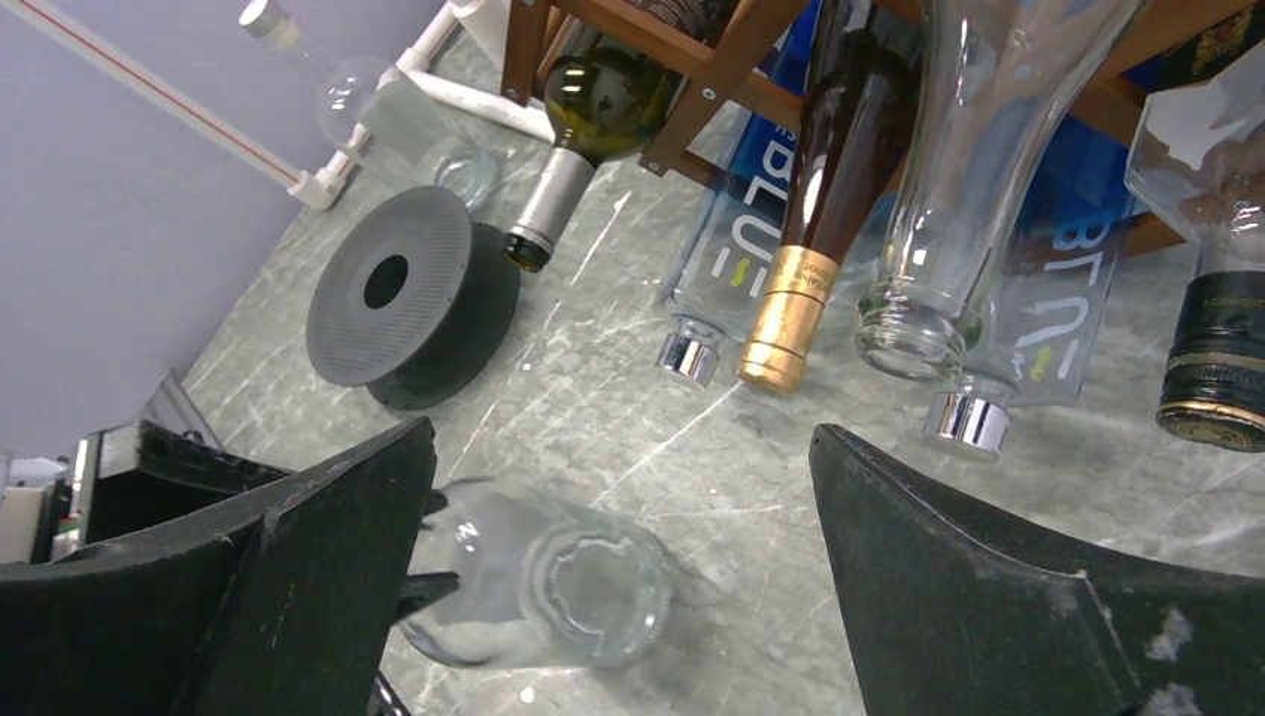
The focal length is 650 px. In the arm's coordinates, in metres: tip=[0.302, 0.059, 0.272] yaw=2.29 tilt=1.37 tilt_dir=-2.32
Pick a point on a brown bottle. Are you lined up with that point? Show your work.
Brown bottle: pixel (862, 67)
Spot straight below the gripper: (858, 582)
Gap right in the picture ≈ 0.065 m
Gap up in the picture ≈ 0.201 m
Picture right, in the arm's axes = (cos(yaw), sin(yaw)) = (cos(2.29), sin(2.29)) = (-0.659, 0.752)
Picture up, in the arm's axes = (-sin(yaw), cos(yaw)) = (-0.752, -0.659)
Move = gap right × picture right + gap up × picture up = 0.065 × (-0.659, 0.752) + 0.201 × (-0.752, -0.659) = (-0.194, -0.084) m
Goal = tip + move = (0.302, 0.059) + (-0.194, -0.084) = (0.108, -0.025) m
Length of the move = √((-0.194)² + (-0.084)²) = 0.211 m
Lined up (within 0.02 m)? 0.211 ≥ 0.02, so no
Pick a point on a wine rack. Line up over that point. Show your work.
Wine rack: pixel (722, 81)
Spot straight below the gripper: (858, 582)
Gap right in the picture ≈ 0.000 m
Gap up in the picture ≈ 0.222 m
Picture right, in the arm's axes = (cos(yaw), sin(yaw)) = (cos(2.29), sin(2.29)) = (-0.659, 0.752)
Picture up, in the arm's axes = (-sin(yaw), cos(yaw)) = (-0.752, -0.659)
Move = gap right × picture right + gap up × picture up = 0.000 × (-0.659, 0.752) + 0.222 × (-0.752, -0.659) = (-0.167, -0.146) m
Goal = tip + move = (0.302, 0.059) + (-0.167, -0.146) = (0.135, -0.087) m
Length of the move = √((-0.167)² + (-0.146)²) = 0.222 m
Lined up before the move (within 0.02 m)? 0.222 ≥ 0.02, so no
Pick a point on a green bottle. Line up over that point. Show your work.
Green bottle: pixel (607, 85)
Spot straight below the gripper: (858, 582)
Gap right in the picture ≈ -0.066 m
Gap up in the picture ≈ 0.249 m
Picture right, in the arm's axes = (cos(yaw), sin(yaw)) = (cos(2.29), sin(2.29)) = (-0.659, 0.752)
Picture up, in the arm's axes = (-sin(yaw), cos(yaw)) = (-0.752, -0.659)
Move = gap right × picture right + gap up × picture up = -0.066 × (-0.659, 0.752) + 0.249 × (-0.752, -0.659) = (-0.144, -0.214) m
Goal = tip + move = (0.302, 0.059) + (-0.144, -0.214) = (0.158, -0.155) m
Length of the move = √((-0.144)² + (-0.214)²) = 0.258 m
Lined up before the move (within 0.02 m)? 0.258 ≥ 0.02, so no
